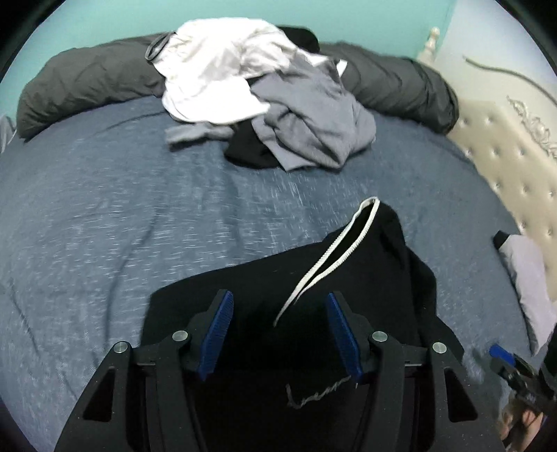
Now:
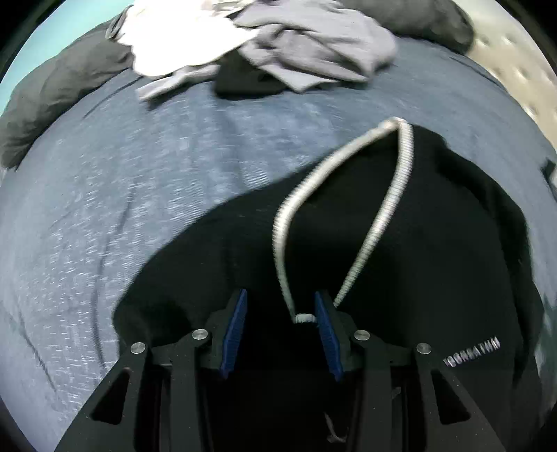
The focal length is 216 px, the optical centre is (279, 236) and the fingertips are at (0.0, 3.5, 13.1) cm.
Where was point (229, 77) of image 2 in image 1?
[239, 145]
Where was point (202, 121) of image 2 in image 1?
[214, 178]
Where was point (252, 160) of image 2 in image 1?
[245, 220]
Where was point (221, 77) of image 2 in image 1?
[233, 143]
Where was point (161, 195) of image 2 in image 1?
[178, 228]
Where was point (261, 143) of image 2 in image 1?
[252, 208]
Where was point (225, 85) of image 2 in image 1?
[234, 152]
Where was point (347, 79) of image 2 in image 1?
[325, 164]
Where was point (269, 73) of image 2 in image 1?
[269, 149]
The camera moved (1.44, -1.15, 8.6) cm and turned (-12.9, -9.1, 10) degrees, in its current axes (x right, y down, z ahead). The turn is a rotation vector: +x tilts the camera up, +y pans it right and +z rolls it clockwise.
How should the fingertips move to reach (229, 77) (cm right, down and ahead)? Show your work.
Match in image 1: (239, 145)
Lens distortion: too large to triangulate
Estimated depth ≈ 20.3 cm
Right of the camera ≈ -5.9 cm
Down from the camera ≈ -19.2 cm
From the fingertips = (right, down, depth) - fingertips = (-5.9, -19.2, 20.3) - (0.0, 3.5, 13.1) = (-5.9, -22.7, 7.2) cm
Would closing now pinch that exact spot? no
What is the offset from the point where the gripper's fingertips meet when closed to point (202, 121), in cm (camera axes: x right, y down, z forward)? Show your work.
Match in image 1: (214, 178)
Lens distortion: too large to triangulate
Estimated depth ≈ 19.9 cm
Right of the camera ≈ -8.3 cm
Down from the camera ≈ -12.5 cm
From the fingertips = (right, down, depth) - fingertips = (-8.3, -12.5, 19.9) - (0.0, 3.5, 13.1) = (-8.3, -16.0, 6.8) cm
Would closing now pinch that exact spot? no
